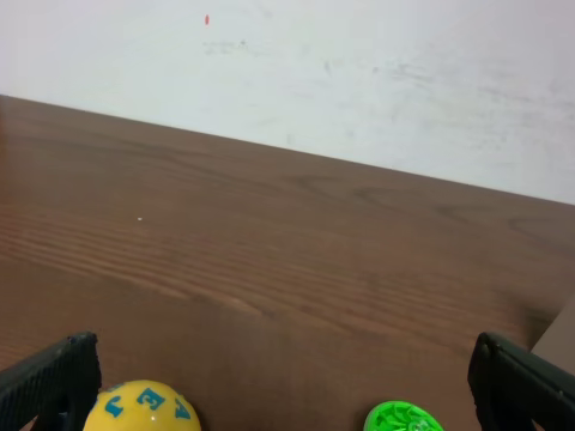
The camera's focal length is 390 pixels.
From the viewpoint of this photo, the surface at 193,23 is 53 centimetres away.
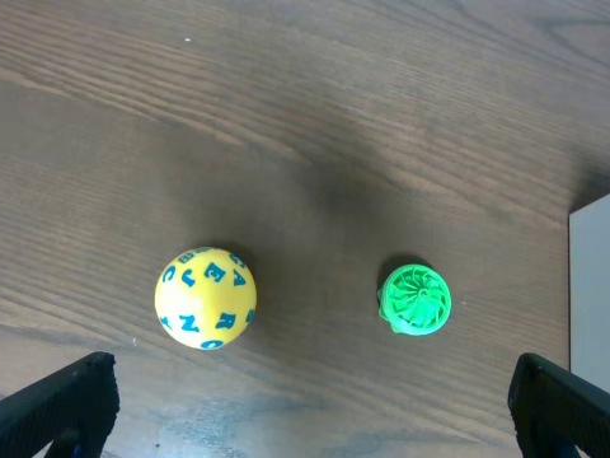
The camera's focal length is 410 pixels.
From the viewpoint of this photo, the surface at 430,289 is 30 centimetres away.
